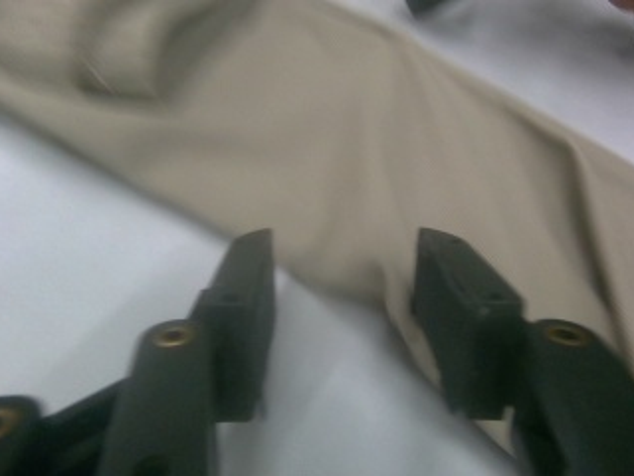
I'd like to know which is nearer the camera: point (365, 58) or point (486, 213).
point (486, 213)
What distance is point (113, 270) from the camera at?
3.8 inches
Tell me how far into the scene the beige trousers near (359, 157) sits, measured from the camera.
5.9 inches
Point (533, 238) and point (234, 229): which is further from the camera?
point (533, 238)
